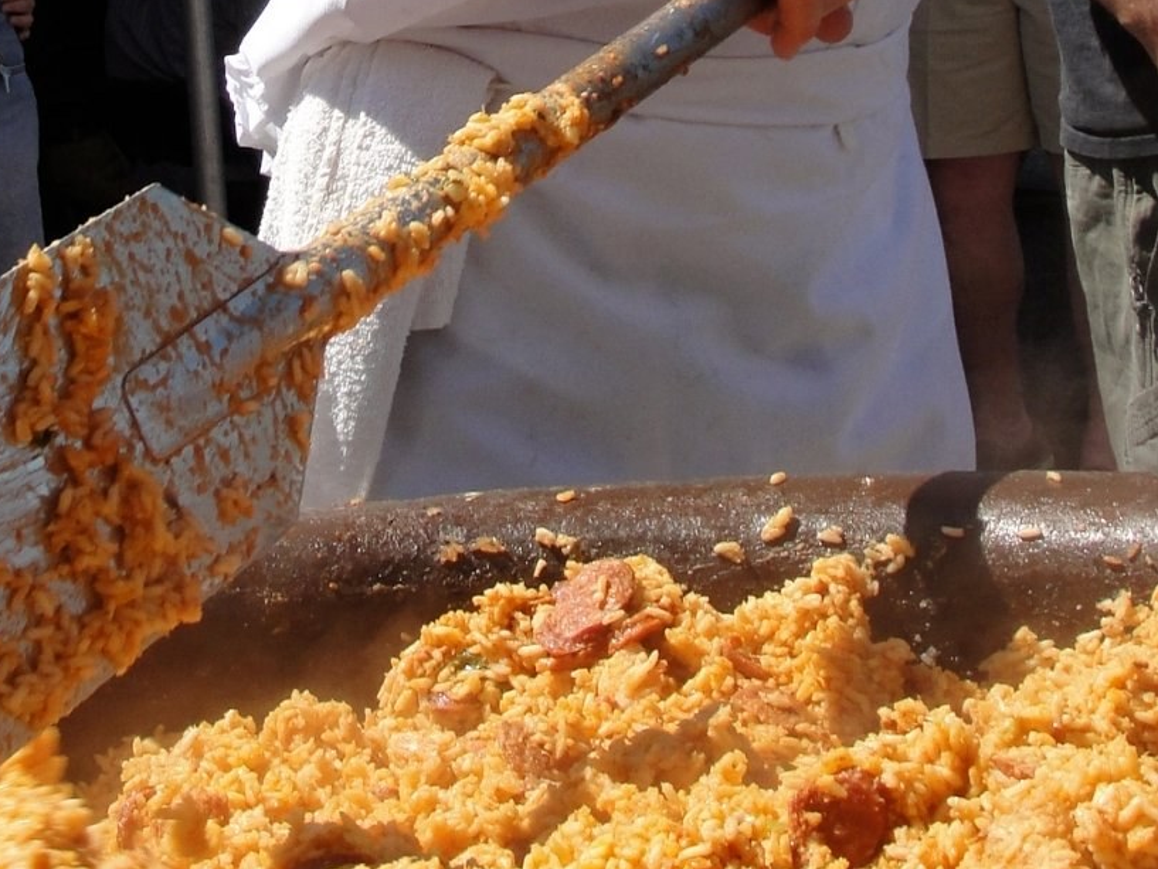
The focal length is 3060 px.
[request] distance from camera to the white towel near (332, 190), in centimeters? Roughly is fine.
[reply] I'd estimate 216 centimeters.
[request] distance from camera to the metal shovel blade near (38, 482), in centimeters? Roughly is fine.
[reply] I'd estimate 175 centimeters.
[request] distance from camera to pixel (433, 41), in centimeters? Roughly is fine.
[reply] I'd estimate 214 centimeters.
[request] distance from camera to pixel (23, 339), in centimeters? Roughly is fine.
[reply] I'd estimate 173 centimeters.
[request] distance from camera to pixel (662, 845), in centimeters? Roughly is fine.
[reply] I'd estimate 181 centimeters.
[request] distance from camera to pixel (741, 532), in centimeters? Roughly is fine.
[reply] I'd estimate 200 centimeters.
